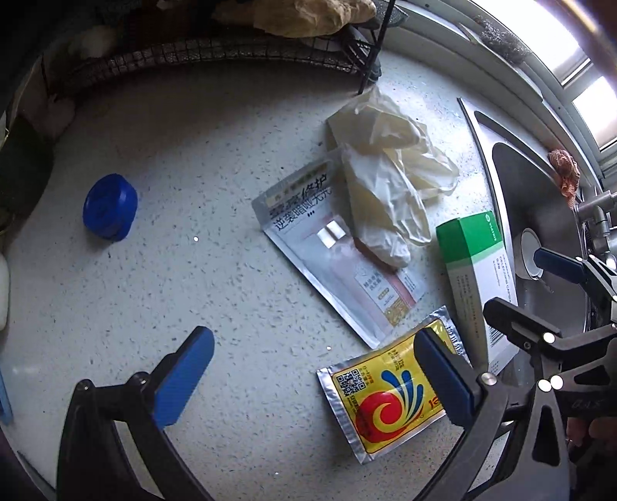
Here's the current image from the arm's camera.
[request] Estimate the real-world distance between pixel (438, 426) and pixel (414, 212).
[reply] 165 mm
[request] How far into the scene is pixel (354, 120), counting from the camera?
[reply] 134 mm
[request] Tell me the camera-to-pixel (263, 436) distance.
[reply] 112 mm
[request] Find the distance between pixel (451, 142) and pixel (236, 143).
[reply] 205 mm
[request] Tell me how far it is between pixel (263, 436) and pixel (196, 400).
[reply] 46 mm
